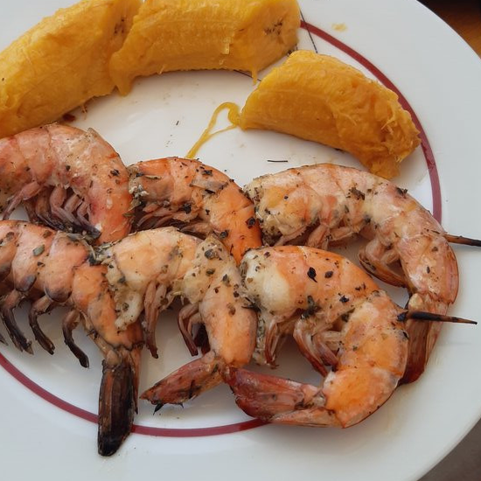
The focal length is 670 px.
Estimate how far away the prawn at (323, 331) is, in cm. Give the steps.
Edge pixels: (317, 249), (317, 425)
Real size ≈ 5.8 cm
Size in pixels = 425 - 249 = 176 px
Depth = focal length · real size / size in pixels = 670 · 5.8 / 176 = 22.1 cm
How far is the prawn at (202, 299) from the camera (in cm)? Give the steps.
Edge pixels: (141, 230), (196, 397)
Real size ≈ 6.0 cm
Size in pixels = √((196 - 141)² + (397 - 230)²) = 176 px
Depth = focal length · real size / size in pixels = 670 · 6.0 / 176 = 22.8 cm
